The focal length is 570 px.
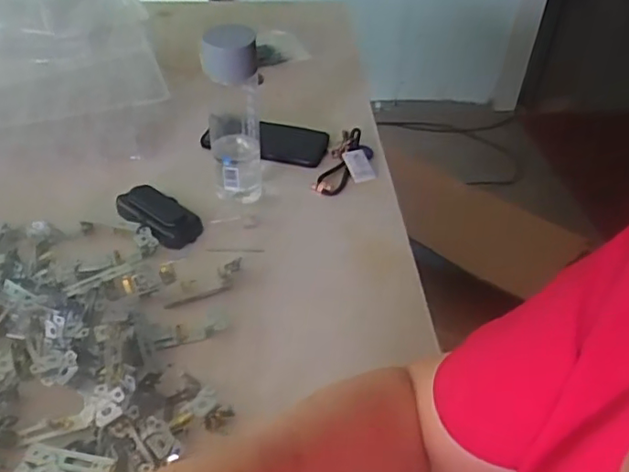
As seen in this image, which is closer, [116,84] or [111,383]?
[111,383]

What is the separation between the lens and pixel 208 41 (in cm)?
55.9

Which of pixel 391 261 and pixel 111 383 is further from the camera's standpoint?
pixel 391 261

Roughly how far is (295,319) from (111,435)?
20.6cm

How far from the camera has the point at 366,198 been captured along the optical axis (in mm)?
714

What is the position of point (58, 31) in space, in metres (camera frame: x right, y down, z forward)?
(-0.276, -0.220, 0.615)

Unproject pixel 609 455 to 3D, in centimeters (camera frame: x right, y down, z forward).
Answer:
(13.2, 9.8, 25.6)

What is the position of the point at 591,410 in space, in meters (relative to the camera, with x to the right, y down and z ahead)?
(0.137, 0.086, 0.281)

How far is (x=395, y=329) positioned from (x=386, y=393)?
0.196 meters

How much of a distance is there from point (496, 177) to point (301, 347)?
6.023 ft

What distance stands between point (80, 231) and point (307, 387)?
310mm

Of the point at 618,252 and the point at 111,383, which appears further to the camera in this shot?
the point at 111,383

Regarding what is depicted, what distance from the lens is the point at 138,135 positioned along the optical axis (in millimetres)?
779

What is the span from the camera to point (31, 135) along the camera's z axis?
70.8cm

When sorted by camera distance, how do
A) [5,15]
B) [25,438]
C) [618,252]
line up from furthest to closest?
[5,15]
[25,438]
[618,252]

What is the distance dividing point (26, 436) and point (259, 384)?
7.67 inches

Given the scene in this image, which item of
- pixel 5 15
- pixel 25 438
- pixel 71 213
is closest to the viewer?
pixel 25 438

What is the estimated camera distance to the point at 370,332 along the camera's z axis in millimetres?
578

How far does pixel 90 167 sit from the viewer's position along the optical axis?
2.390 feet

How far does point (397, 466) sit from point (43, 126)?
60.4 centimetres

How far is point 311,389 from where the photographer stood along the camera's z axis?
1.784ft

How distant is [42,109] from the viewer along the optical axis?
0.709m

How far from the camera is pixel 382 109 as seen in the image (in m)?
2.546
